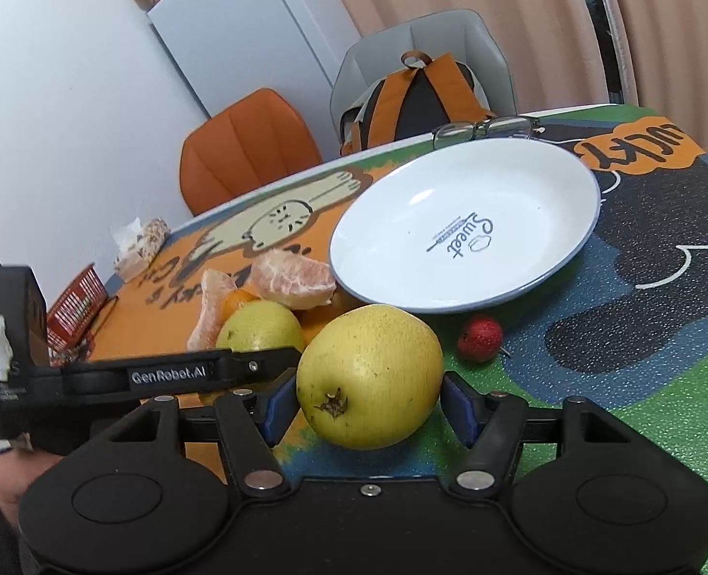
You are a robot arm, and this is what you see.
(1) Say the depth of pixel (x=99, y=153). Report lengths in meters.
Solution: 0.815
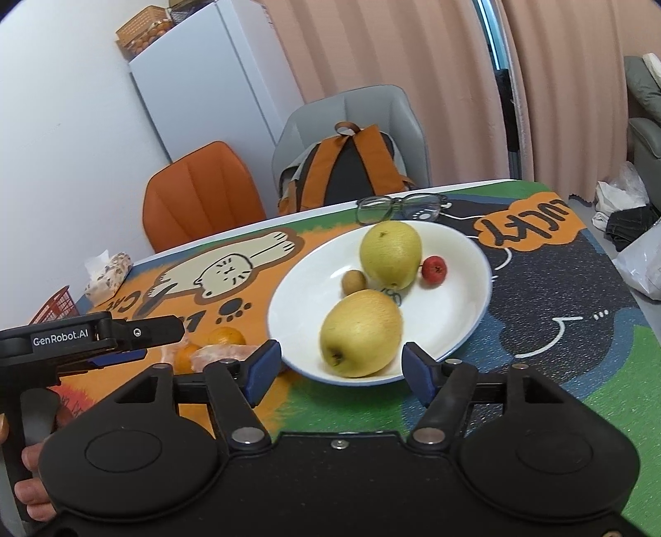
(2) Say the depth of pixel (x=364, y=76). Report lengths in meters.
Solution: 1.248
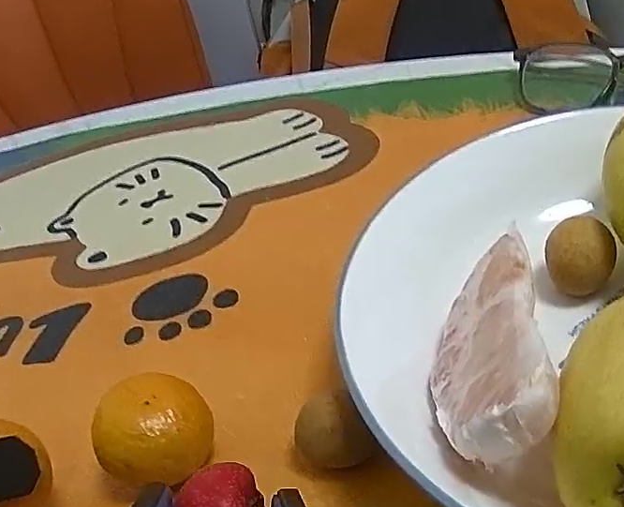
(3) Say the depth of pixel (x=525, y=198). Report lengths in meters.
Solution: 0.266
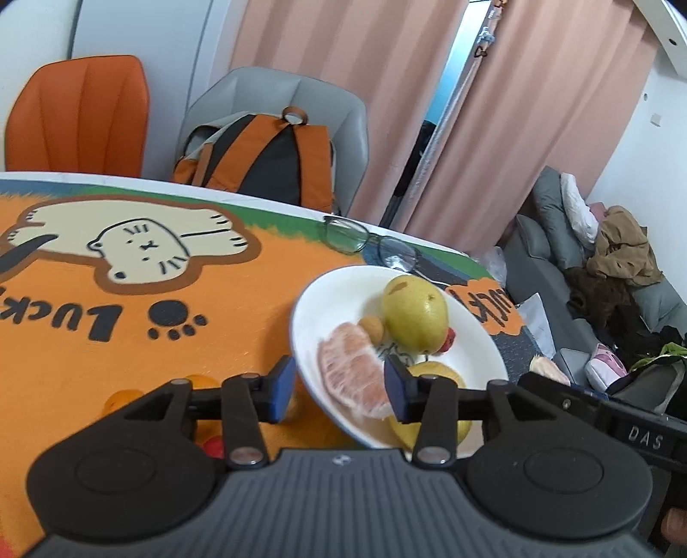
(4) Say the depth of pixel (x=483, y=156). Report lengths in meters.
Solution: 1.499
